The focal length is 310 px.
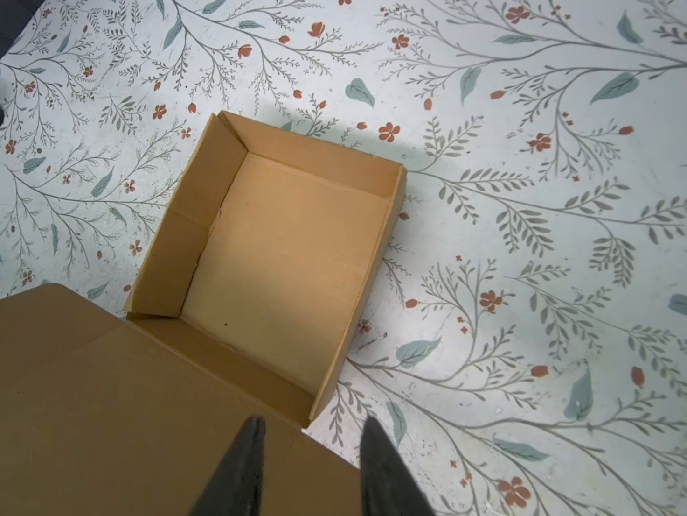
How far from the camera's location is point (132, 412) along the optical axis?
0.15 metres

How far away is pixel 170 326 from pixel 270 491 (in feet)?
0.48

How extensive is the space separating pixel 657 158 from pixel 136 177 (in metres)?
0.42

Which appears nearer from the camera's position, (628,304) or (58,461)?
(58,461)

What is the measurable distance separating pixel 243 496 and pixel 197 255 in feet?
0.73

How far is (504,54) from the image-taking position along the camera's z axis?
0.26 meters

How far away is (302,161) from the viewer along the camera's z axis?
0.25 meters

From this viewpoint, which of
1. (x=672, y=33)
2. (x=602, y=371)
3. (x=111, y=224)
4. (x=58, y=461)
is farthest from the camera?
(x=111, y=224)

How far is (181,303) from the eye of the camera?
0.25m

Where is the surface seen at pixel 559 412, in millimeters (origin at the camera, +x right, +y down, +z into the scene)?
(129, 87, 207)

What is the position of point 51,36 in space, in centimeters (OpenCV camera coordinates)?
(-37.5, -26.6, 36.1)

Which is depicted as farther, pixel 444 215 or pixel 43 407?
pixel 444 215

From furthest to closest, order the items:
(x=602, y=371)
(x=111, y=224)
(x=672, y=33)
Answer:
(x=111, y=224), (x=672, y=33), (x=602, y=371)

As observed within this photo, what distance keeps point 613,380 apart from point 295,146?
24.7 centimetres

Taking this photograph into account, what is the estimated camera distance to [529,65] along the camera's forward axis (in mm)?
255

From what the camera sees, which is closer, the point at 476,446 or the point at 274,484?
the point at 274,484

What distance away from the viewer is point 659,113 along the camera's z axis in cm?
23.4

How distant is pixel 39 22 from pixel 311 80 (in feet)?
1.33

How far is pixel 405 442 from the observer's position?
0.21 meters

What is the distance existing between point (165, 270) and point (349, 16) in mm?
268

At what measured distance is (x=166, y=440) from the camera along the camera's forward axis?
143 mm

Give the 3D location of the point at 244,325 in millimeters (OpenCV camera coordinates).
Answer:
(-80, 50, 245)

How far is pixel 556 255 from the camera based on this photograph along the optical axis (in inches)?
8.87
